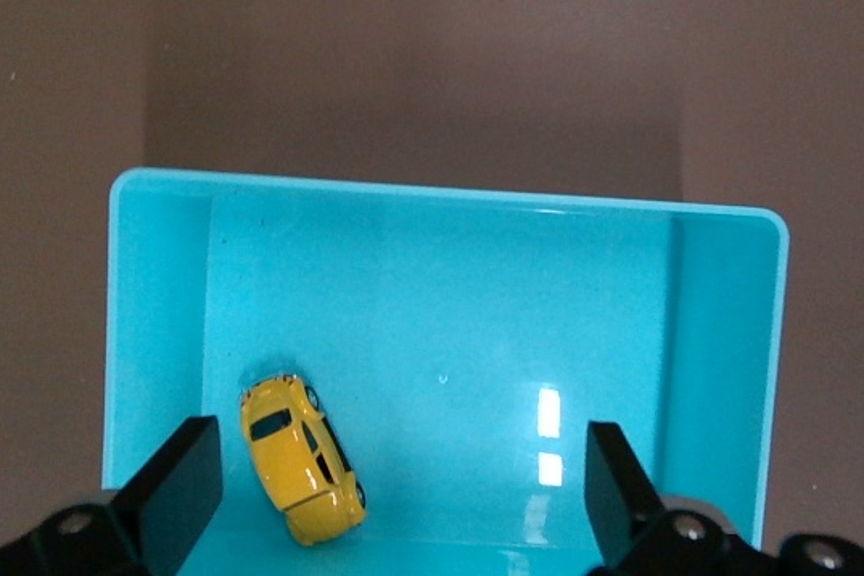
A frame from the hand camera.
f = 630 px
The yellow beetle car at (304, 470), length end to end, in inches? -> 4.1 inches.
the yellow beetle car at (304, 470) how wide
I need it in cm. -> 4.9 centimetres.
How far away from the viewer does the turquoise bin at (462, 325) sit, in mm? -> 396 millimetres.
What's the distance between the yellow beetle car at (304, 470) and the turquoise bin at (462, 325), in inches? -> 4.9 inches.
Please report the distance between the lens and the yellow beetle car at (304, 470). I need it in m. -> 0.359 metres.
